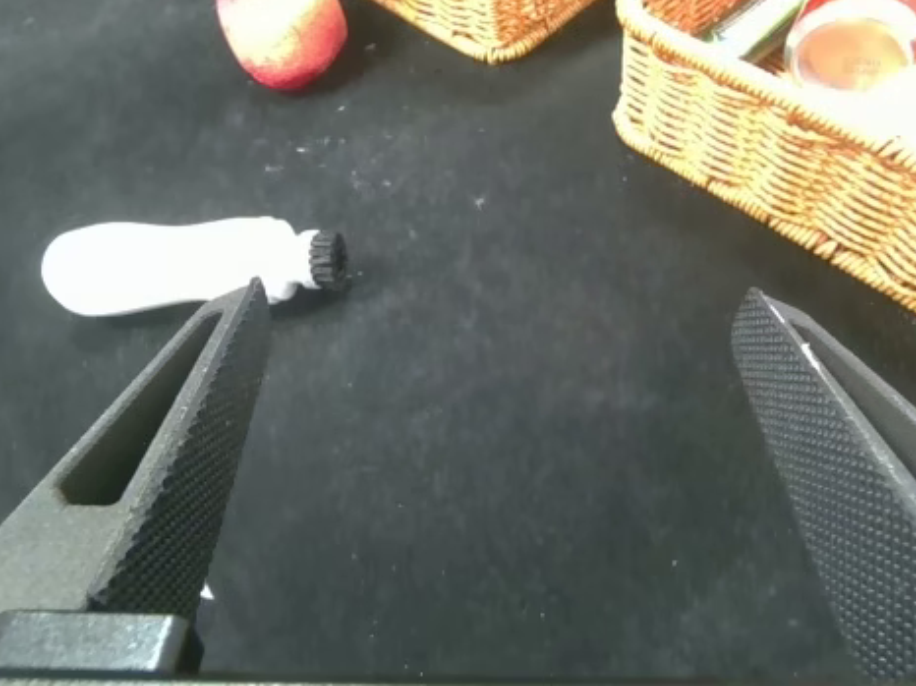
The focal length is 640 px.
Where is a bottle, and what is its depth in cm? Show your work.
Pixel: (175, 268)
Edge pixels: (41, 272), (346, 259)
Span in pixels = √((346 - 41)² + (272 - 259)²) = 305 px
Actual span ≈ 15.1 cm
Distance = focal length · actual span / span in pixels = 640 · 15.1 / 305 = 31.7 cm
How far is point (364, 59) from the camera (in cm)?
39.8
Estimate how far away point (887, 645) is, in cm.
8.2
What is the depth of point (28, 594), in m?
0.069
